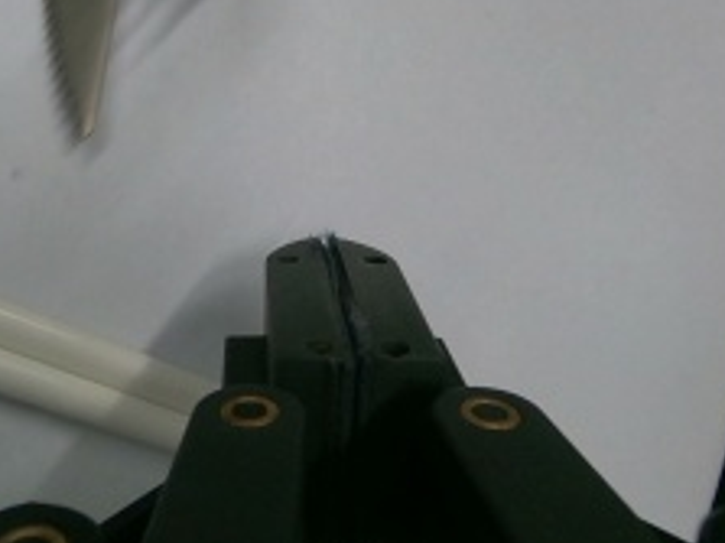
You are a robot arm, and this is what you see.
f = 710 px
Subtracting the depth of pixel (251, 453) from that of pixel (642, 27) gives 10.5 cm.
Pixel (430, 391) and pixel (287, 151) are 6.3 cm apart.
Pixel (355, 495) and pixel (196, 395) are 2.4 cm apart.
